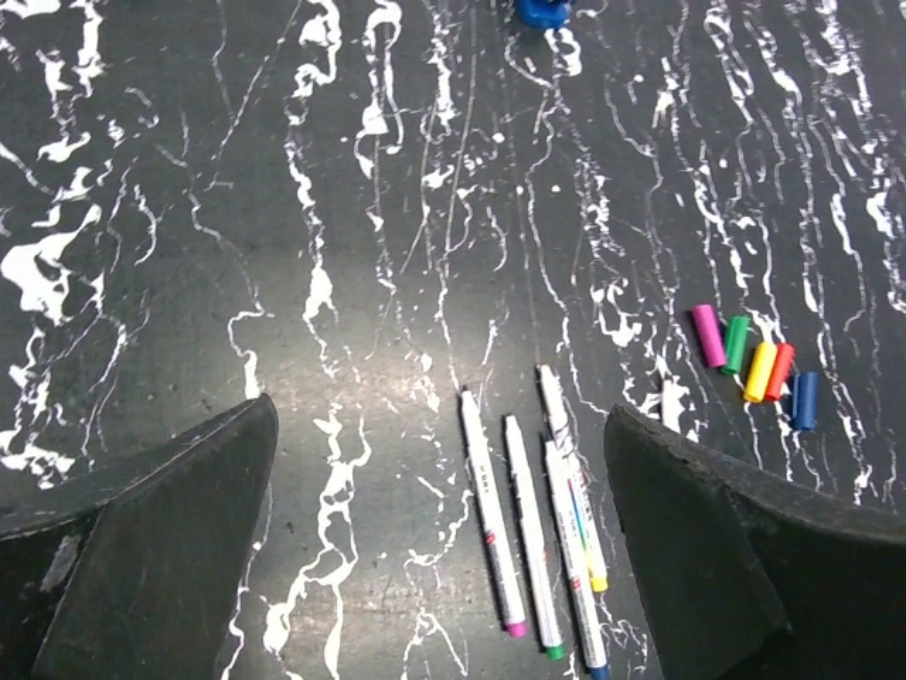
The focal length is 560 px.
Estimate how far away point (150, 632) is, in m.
0.088
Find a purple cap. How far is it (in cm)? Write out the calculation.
Pixel: (702, 312)
Edges: (702, 305), (717, 367)
Span in pixels = √((717 - 702)² + (367 - 305)²) = 64 px
Actual span ≈ 4.2 cm
Distance from the camera = focal length · actual span / span in pixels = 560 · 4.2 / 64 = 36.8 cm
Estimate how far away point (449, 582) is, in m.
0.285
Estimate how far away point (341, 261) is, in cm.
29.8
